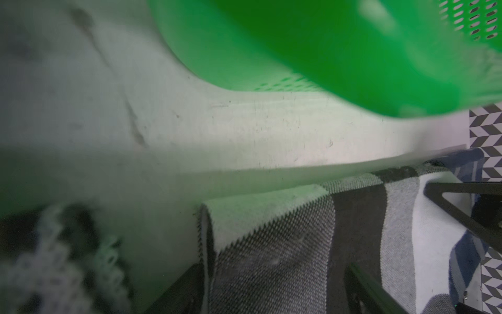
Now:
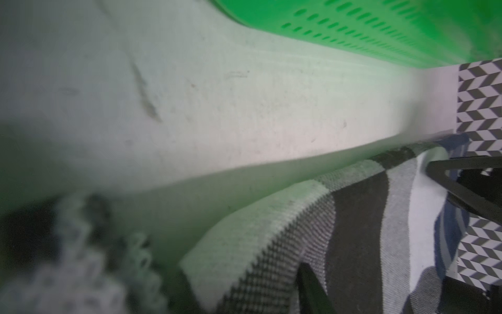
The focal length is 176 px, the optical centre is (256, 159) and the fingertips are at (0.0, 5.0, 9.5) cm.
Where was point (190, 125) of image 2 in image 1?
[174, 149]
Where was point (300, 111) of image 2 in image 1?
[282, 133]
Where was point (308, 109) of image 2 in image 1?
[290, 131]
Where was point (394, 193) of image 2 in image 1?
[394, 206]
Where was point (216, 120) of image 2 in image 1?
[199, 143]
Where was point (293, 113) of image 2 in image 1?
[274, 135]
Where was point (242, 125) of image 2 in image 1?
[223, 147]
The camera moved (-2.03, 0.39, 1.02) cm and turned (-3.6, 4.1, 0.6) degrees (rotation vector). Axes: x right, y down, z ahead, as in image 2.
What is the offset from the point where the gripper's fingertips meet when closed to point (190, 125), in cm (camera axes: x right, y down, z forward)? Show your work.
Match in image 1: (174, 149)
Lens distortion: small
Corrected for the turn = (174, 149) rotated by (3.6, -4.1, -0.6) degrees = (157, 138)
Disparity in x = 157 - 190 = -33 px
Pixels from centre = 157 - 256 = -99 px
Depth = (focal length · move right - pixels from centre · move ahead) / disparity = (176 · (-2.03) - (-99) · 1.02) / (-33) = (-357.28 - (-100.98)) / (-33) = -256.3 / (-33) = 7.8 cm
Right of the camera = (x - centre x) · depth / focal length = (190 - 256) · 7.8 / 176 = -2.9 cm
Down from the camera = (y - centre y) · depth / focal length = (125 - 159) · 7.8 / 176 = -1.5 cm
From the fingertips = (right, down, depth) - fingertips = (-2.9, -1.5, 7.8) - (0.0, 5.0, 9.5) = (-2.9, -6.5, -1.7) cm
Between the fingers? no
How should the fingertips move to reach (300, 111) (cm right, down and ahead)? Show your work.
Match in image 1: (282, 133)
Lens distortion: small
Corrected for the turn = (282, 133) rotated by (3.6, -4.1, -0.6) degrees = (269, 122)
Disparity in x = 269 - 300 = -31 px
Pixels from centre = 269 - 256 = 13 px
Depth = (focal length · move right - pixels from centre · move ahead) / disparity = (176 · (-2.03) - 13 · 1.02) / (-31) = (-357.28 - 13.26) / (-31) = -370.54 / (-31) = 12.0 cm
Right of the camera = (x - centre x) · depth / focal length = (300 - 256) · 12.0 / 176 = 3.0 cm
Down from the camera = (y - centre y) · depth / focal length = (111 - 159) · 12.0 / 176 = -3.3 cm
From the fingertips = (right, down, depth) - fingertips = (3.0, -3.3, 12.0) - (0.0, 5.0, 9.5) = (3.0, -8.3, 2.5) cm
Between the fingers? no
